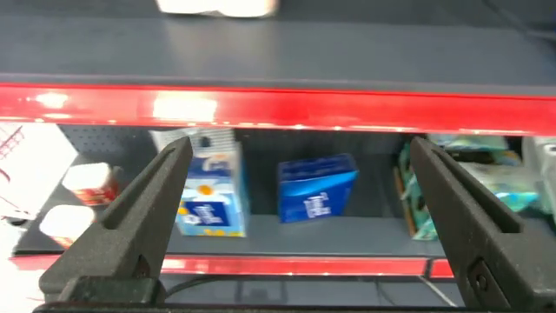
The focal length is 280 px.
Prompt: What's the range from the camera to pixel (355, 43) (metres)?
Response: In this image, the depth of pixel (355, 43) is roughly 0.333 m.

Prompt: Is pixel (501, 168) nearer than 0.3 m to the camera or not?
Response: No.

